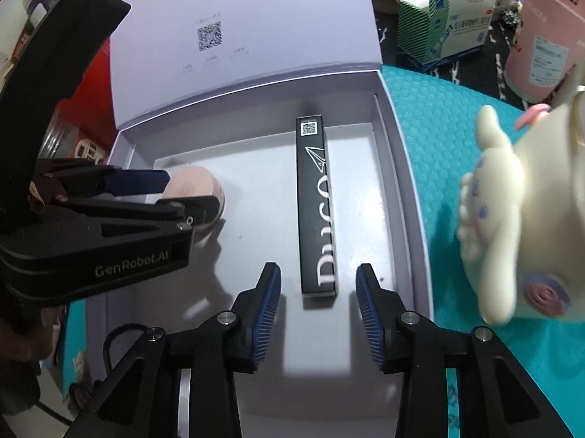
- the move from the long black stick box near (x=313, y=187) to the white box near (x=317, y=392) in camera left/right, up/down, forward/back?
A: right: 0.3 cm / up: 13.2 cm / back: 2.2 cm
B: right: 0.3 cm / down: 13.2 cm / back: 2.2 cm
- B
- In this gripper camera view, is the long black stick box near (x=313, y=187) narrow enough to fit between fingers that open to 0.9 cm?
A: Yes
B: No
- B
